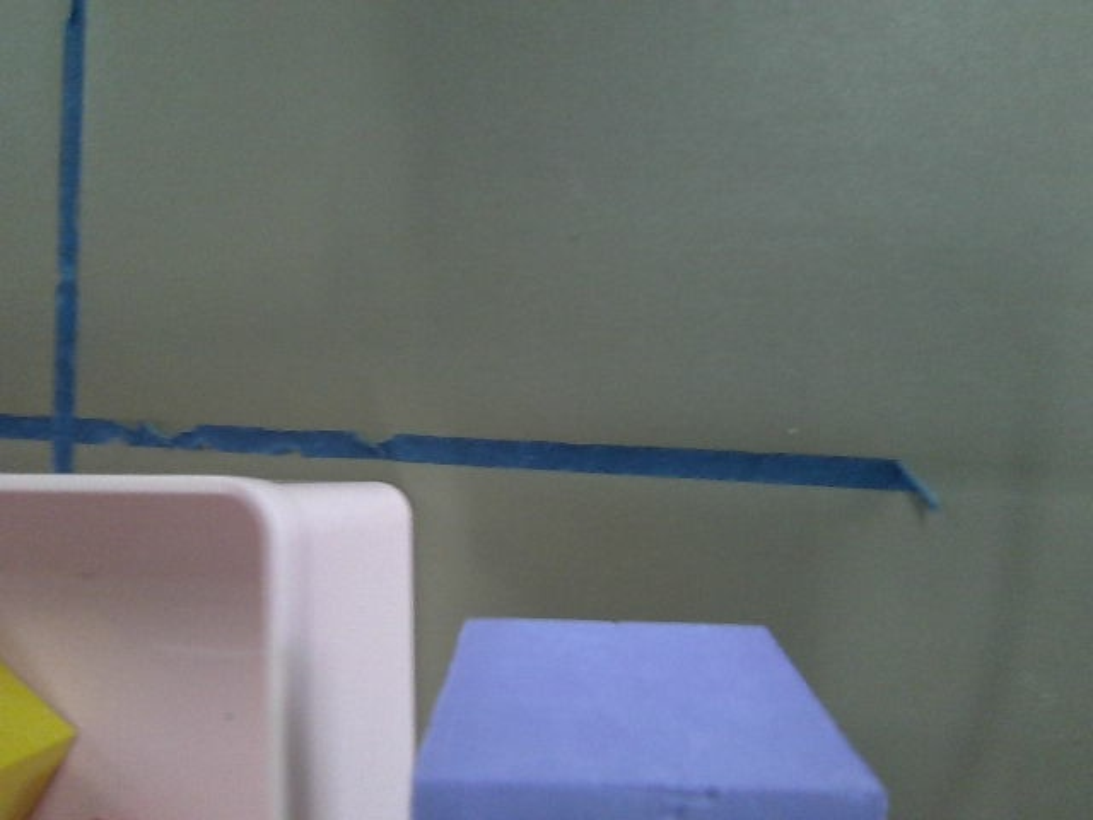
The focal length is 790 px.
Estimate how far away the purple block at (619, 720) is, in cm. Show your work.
Physical size ≈ 5.3 cm
Edge pixels: (432, 720), (830, 720)
Size in the image = 830 - 432 = 398 px
Distance from the camera = focal length · physical size / size in the image = 790 · 5.3 / 398 = 10.5 cm
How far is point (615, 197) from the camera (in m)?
0.27
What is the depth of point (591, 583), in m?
0.27
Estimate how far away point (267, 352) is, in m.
0.29
